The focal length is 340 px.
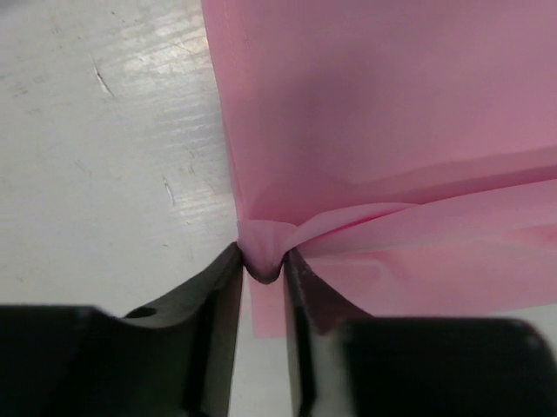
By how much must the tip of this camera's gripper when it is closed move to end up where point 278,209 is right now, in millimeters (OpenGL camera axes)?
(6, 18, -28)

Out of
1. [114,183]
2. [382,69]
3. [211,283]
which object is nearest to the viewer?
[211,283]

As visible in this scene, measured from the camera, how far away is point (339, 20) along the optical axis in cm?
13.9

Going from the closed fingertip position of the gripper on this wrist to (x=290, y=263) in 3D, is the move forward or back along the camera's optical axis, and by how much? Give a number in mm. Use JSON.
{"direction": "back", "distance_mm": 31}

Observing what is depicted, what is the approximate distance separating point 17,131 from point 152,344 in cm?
16.3

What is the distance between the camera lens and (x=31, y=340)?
32mm

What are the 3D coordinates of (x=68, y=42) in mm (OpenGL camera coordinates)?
(-88, 71, -142)

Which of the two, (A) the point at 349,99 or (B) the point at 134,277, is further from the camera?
(B) the point at 134,277

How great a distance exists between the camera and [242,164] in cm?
16.7

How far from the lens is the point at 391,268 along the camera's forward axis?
0.624 ft

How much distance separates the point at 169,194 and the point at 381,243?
11.3 centimetres

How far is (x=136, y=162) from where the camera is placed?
6.60 inches

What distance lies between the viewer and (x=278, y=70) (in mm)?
147

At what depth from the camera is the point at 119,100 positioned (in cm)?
15.4

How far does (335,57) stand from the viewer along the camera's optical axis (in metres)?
0.145

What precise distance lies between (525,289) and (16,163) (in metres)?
0.292

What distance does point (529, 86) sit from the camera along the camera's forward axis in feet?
0.504

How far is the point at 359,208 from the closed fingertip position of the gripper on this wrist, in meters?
0.058

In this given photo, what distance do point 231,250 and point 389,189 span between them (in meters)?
0.090

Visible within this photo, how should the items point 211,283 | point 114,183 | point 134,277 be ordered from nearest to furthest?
point 211,283 < point 114,183 < point 134,277

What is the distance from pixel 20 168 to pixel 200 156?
9.0cm

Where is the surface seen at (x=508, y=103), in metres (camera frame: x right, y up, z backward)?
(0.108, 0.050, -0.157)

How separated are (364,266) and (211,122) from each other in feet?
0.362

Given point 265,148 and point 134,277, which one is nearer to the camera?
point 265,148

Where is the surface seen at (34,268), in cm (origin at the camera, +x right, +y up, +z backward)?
(-14.0, -3.4, -19.5)

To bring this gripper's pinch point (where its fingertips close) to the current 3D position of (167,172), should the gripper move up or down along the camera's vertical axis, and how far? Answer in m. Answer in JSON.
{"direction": "up", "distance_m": 0.037}
